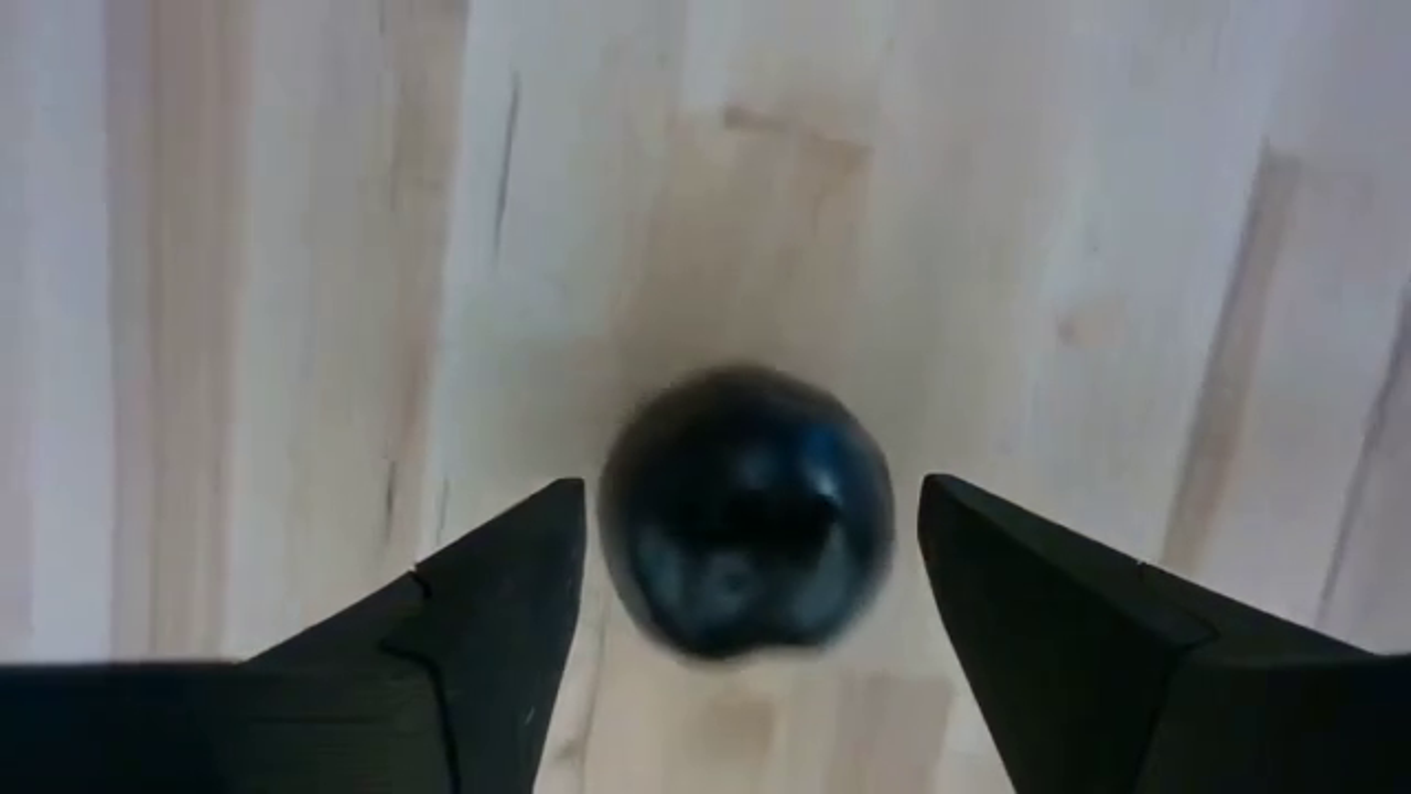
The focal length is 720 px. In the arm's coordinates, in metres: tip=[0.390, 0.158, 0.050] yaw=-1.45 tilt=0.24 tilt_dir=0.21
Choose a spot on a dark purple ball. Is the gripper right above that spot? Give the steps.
Dark purple ball: pixel (748, 512)
Where the gripper would land: (763, 490)
Gap right in the image ≈ -0.002 m
Gap up in the image ≈ -0.004 m
Image right, in the arm's axes = (cos(yaw), sin(yaw)) = (cos(-1.45), sin(-1.45)) = (0.121, -0.993)
Image up, in the arm's axes = (-sin(yaw), cos(yaw)) = (0.993, 0.121)
Move = gap right × image right + gap up × image up = -0.002 × (0.121, -0.993) + (-0.004) × (0.993, 0.121) = (-0.004, 0.002) m
Target = tip + move = (0.390, 0.158) + (-0.004, 0.002) = (0.386, 0.160) m
Length of the move = √((-0.004)² + 0.002²) = 0.004 m
Lined up (within 0.02 m)? 0.004 < 0.02, so yes
